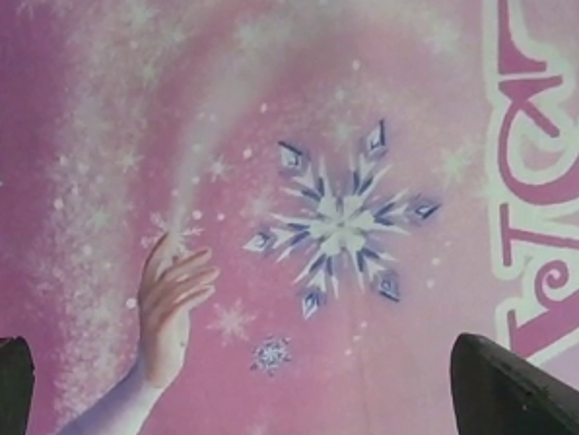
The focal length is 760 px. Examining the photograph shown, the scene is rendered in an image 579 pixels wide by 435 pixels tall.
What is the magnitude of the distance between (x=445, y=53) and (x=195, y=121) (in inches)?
3.29

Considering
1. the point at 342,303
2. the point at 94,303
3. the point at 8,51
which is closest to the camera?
the point at 8,51

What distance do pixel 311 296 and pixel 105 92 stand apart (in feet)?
0.319

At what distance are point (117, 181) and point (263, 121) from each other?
0.049 m

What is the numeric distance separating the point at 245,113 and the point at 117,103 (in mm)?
39

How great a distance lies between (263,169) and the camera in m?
0.243

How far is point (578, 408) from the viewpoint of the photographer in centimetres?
10.4

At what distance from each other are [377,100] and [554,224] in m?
0.083

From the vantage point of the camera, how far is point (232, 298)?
0.253 m

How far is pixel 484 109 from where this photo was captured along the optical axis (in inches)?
10.17

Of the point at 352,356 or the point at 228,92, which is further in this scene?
the point at 352,356

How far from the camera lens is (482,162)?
26.4 centimetres

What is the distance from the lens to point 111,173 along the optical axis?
22.9 cm

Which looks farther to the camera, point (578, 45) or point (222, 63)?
point (578, 45)

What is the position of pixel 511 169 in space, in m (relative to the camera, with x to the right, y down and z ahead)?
(0.076, -0.016, 0.268)

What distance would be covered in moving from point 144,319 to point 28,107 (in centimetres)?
7.7

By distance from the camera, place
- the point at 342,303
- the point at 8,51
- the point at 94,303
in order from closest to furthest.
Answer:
the point at 8,51
the point at 94,303
the point at 342,303

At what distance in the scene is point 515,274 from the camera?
0.917 feet

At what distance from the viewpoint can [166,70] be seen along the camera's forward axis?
0.226m

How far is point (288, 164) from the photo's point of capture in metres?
0.245

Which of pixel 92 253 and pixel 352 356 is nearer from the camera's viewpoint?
pixel 92 253

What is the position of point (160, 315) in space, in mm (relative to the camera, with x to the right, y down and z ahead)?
(-43, 32, 248)

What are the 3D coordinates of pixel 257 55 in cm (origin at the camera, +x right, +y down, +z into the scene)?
(-1.0, -4.9, 23.2)
